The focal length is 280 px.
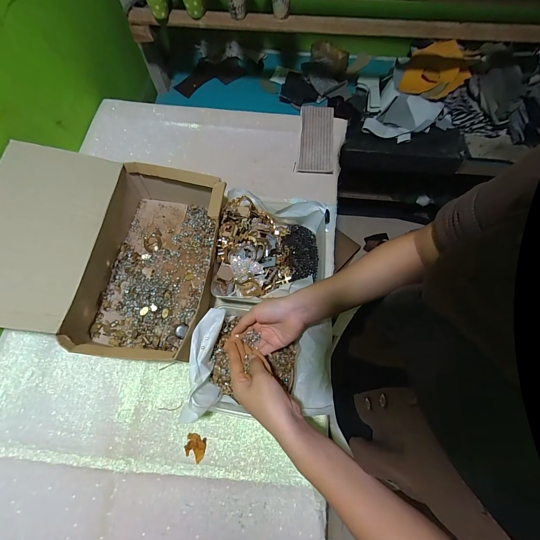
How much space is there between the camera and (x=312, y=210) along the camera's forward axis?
1.776 feet

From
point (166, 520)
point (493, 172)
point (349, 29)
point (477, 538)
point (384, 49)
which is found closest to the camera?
point (477, 538)

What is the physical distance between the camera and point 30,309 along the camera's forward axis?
0.425 meters

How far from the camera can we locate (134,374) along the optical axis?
498 millimetres

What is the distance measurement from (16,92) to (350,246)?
115.1 cm

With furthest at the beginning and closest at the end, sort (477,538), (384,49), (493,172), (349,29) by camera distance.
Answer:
1. (384,49)
2. (493,172)
3. (349,29)
4. (477,538)

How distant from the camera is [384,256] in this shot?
0.399 m

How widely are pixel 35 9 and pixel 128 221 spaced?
1.326 feet

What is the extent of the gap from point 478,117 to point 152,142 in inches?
34.83

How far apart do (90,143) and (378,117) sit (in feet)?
2.488

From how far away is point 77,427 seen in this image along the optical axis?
1.533 feet

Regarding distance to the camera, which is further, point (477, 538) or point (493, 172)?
point (493, 172)

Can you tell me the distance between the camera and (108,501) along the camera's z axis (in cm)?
43.3

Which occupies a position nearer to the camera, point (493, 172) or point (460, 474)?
point (460, 474)

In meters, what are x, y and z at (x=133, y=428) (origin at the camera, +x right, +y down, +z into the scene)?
(-0.225, 0.262, 0.470)

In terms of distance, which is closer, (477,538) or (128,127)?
(477,538)

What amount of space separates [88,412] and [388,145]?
3.108 feet

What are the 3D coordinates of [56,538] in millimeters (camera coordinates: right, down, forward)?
(-315, 396, 419)

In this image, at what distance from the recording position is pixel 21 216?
1.526 ft

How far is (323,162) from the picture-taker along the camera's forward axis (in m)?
0.636

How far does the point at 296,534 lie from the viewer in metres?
0.419

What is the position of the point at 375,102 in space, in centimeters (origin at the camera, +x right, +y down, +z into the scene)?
(30.1, -47.8, 80.8)

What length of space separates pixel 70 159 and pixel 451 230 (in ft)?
1.979
